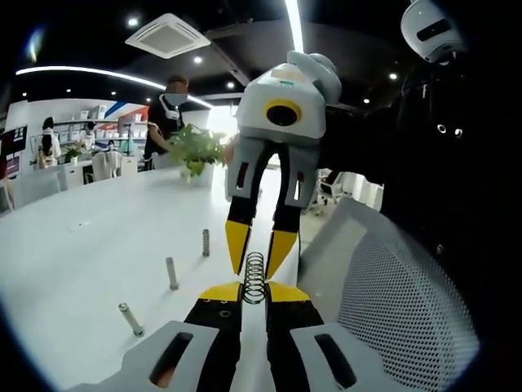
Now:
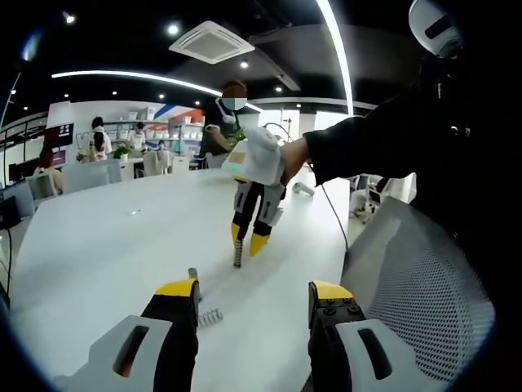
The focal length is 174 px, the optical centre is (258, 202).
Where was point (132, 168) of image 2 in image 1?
[81, 172]
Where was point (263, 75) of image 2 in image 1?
[216, 71]
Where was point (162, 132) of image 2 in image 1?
[112, 132]
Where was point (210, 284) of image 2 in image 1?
[150, 313]
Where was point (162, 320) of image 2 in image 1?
on the gripper
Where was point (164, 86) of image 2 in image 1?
[116, 83]
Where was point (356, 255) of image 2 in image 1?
[310, 262]
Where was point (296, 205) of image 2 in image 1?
hidden
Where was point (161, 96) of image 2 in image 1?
[113, 93]
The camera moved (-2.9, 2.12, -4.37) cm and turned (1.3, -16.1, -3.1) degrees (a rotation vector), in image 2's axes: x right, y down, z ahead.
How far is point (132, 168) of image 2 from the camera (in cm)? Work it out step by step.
In image 1: (81, 172)
Lens distortion: too large to triangulate
Depth ~ 240.1 cm
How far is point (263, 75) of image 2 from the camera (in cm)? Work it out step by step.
In image 1: (216, 71)
Lens distortion: too large to triangulate
Depth ~ 346.8 cm
